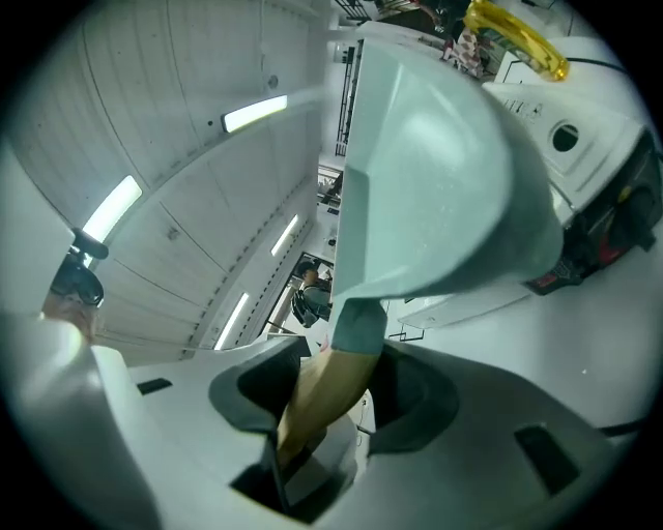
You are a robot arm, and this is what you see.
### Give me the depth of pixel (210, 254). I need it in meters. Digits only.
2.0

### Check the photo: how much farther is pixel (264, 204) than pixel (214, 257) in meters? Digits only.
0.7

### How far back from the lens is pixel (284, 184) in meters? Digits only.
3.1

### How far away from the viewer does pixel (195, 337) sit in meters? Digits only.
2.0

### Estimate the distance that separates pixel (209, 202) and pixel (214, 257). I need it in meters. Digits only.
0.9

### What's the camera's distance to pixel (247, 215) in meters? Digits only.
2.5

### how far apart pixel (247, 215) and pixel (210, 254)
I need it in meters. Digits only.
0.9

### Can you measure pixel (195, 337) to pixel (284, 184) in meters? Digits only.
3.4

